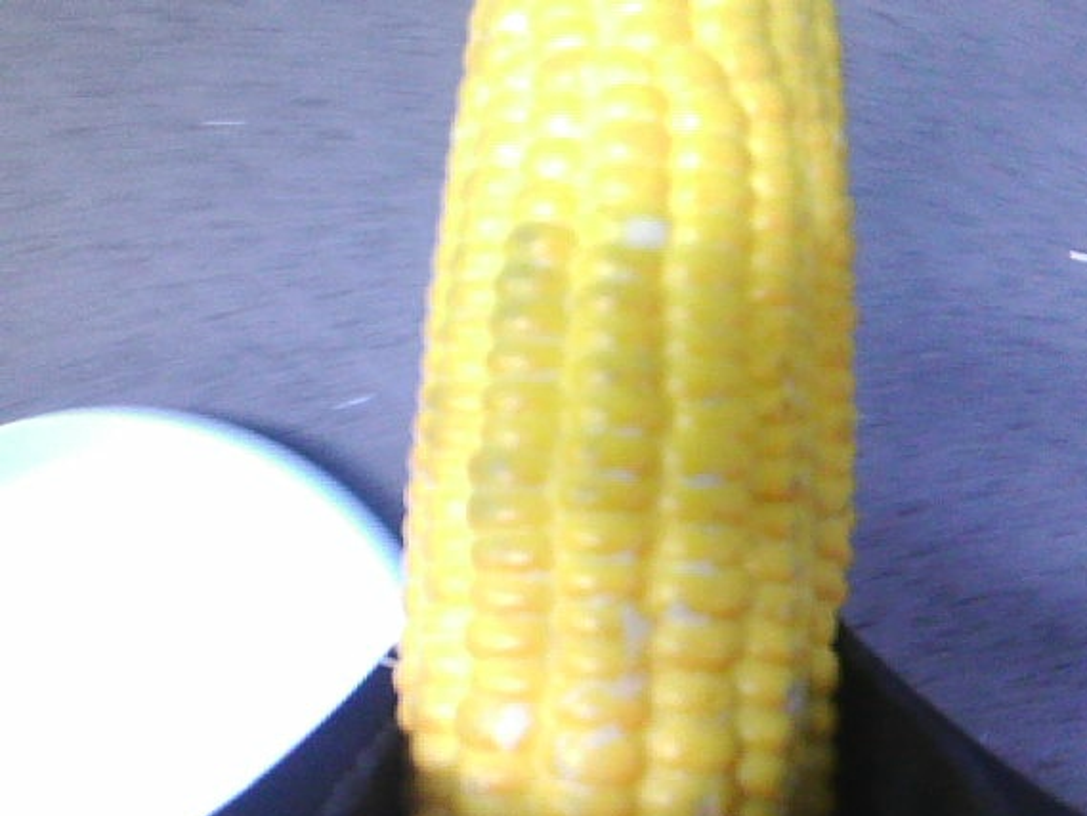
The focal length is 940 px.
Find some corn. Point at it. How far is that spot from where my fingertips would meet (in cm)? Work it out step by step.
Where the fingertips would meet: pixel (629, 694), depth ≈ 11.7 cm
Corn: pixel (631, 492), depth ≈ 7.6 cm
Forward = object depth - fingertip depth = 7.6 - 11.7 = -4.1 cm
Right of the fingertips ≈ -0.1 cm
Down from the fingertips ≈ -2.7 cm
Distance = √(forward² + right² + down²) = √((-4.1)² + (-0.1)² + (-2.7)²) = 4.9 cm
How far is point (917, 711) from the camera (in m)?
0.083
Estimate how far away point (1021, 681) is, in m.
0.236
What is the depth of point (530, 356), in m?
0.079
